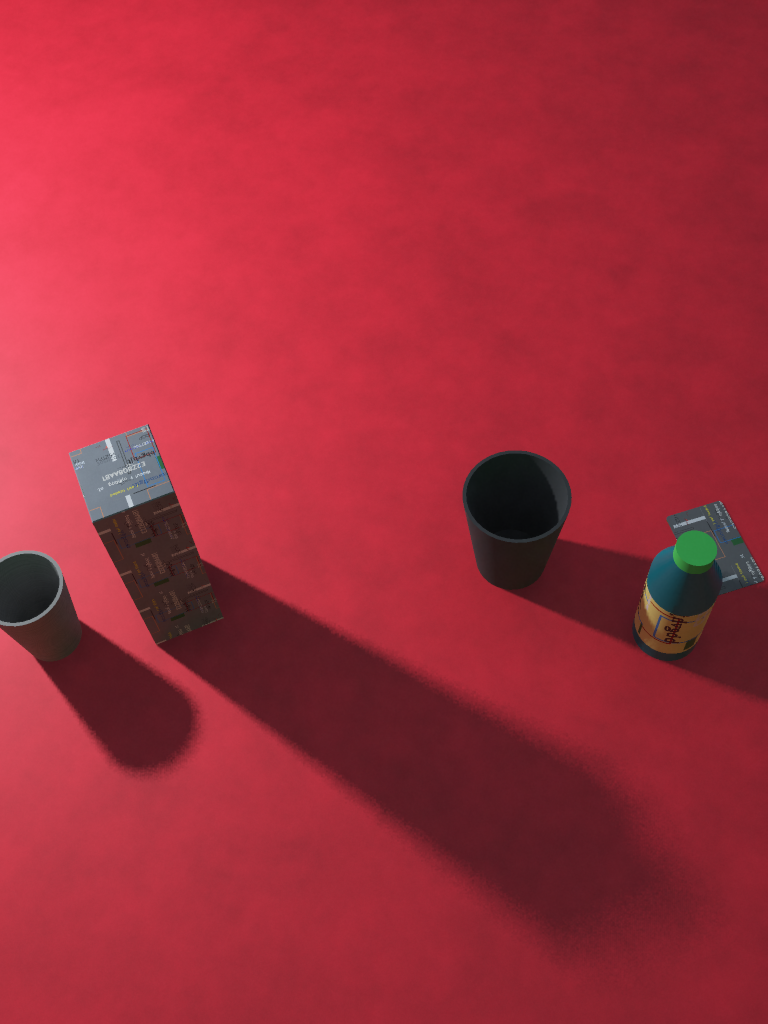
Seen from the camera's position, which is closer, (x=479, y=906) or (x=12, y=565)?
(x=479, y=906)

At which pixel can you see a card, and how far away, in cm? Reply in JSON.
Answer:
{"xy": [727, 542], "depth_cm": 101.2}

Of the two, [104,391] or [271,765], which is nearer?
[271,765]

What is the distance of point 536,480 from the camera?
0.964m

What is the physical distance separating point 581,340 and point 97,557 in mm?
510

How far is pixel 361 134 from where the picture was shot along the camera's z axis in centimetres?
130.5

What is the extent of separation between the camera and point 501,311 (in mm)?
1162

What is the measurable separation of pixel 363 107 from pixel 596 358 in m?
0.442

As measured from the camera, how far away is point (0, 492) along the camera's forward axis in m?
1.078

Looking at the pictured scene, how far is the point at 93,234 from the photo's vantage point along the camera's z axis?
4.084 feet

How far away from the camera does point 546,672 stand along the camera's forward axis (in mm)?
959

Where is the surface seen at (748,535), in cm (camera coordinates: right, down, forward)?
(32.2, 2.1, 101.6)

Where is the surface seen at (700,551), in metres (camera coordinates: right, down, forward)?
(0.233, 0.029, 0.848)

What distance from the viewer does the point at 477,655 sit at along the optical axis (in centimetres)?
97.0

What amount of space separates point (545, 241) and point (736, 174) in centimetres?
23.0

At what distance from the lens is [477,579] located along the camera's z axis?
3.302 feet

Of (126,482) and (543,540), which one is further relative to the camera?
(543,540)

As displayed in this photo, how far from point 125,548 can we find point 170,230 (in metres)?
0.512

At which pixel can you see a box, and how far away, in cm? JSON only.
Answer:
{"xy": [146, 532], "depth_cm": 84.7}
